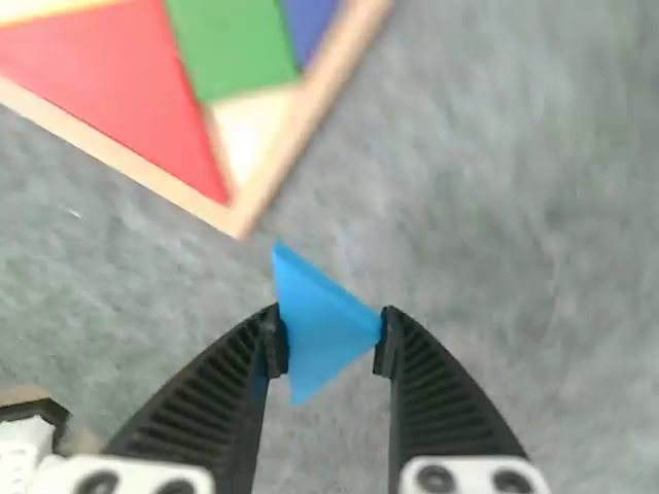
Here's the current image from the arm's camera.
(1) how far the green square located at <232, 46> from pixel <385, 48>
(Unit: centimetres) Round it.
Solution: Straight line: 6 centimetres.
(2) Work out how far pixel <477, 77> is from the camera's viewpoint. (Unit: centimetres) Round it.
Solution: I'd say 18 centimetres.
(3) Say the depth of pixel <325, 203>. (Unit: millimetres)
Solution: 197 millimetres or so.
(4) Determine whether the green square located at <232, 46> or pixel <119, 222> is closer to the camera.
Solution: The green square located at <232, 46>, by the look of it.
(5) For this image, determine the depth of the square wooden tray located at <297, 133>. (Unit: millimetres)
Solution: Roughly 178 millimetres.
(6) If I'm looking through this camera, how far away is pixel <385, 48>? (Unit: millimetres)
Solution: Around 175 millimetres.
